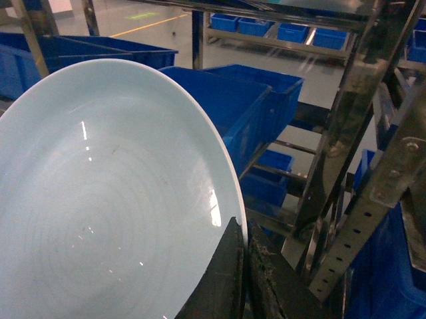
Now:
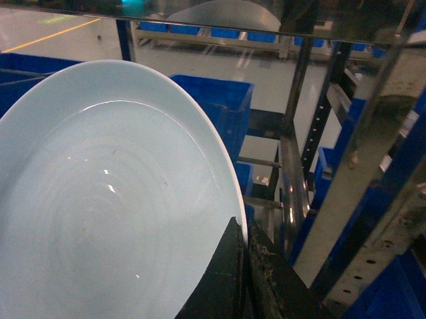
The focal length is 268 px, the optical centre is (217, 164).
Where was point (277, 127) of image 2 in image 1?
[322, 121]
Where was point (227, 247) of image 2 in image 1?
on the gripper
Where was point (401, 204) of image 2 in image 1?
[390, 158]
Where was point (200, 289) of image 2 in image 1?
on the gripper
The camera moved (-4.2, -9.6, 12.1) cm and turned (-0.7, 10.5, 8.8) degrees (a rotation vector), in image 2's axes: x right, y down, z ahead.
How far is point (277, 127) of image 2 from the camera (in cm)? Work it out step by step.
Match in image 1: (322, 121)
Lens distortion: small
Without the rotation = (322, 121) rotated by (0.7, -10.5, -8.8) degrees = (261, 109)
Parallax in y = 109 - 127 = -18 px
Pixels from centre = 109 - 164 = -55 px
Depth = (focal length · move down - pixels from centre · move ahead) / parallax = (268 · (-9.6) - (-55) · 12.1) / (-18) = (-2572.8 - (-665.5)) / (-18) = -1907.3 / (-18) = 106.0 cm
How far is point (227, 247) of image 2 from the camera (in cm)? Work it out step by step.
Match in image 1: it moves with the camera, so can't triangulate
Depth by eye ≈ 8.0 cm
